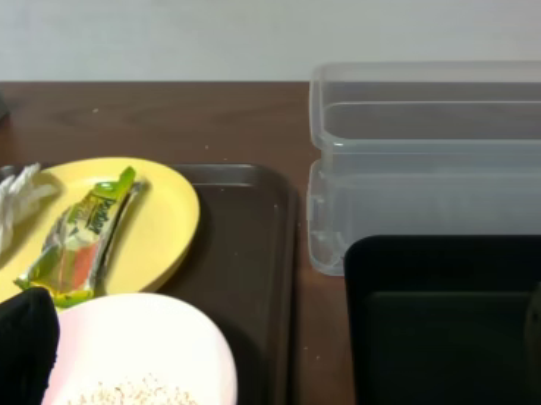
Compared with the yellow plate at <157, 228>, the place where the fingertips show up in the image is lower.
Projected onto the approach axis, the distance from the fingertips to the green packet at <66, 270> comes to 19.1cm.
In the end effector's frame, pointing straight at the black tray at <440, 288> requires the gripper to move down.
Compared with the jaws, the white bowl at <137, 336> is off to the left.
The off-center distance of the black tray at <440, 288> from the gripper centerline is 10.3cm right.
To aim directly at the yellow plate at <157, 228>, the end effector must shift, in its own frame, down.
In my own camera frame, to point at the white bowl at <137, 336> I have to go down.
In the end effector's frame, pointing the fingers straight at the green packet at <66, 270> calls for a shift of 15.0cm left and 13.8cm down.
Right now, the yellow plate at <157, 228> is 29.0cm from the gripper tips.
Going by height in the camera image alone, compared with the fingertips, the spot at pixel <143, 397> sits lower.
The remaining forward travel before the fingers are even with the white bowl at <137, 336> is 11.6cm.
